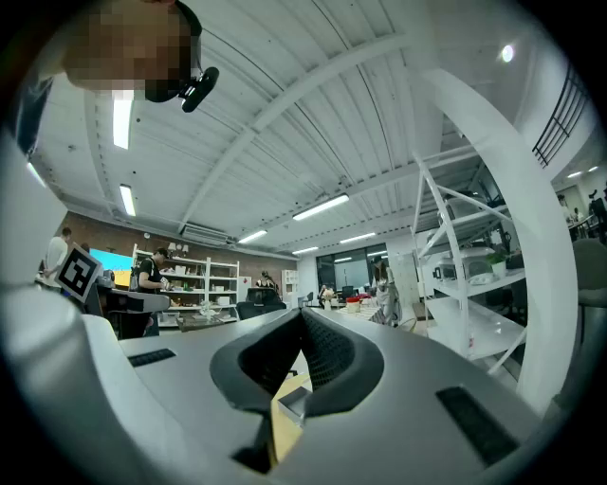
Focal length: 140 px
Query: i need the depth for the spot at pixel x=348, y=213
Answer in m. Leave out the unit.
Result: 3.630
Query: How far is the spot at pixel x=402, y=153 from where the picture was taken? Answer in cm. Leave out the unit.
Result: 176.3
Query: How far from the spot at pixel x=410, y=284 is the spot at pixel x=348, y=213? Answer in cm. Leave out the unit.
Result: 317.2
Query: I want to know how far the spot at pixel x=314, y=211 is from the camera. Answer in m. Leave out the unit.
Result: 2.662
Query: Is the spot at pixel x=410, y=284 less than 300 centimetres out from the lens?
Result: nope
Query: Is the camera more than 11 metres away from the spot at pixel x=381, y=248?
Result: nope
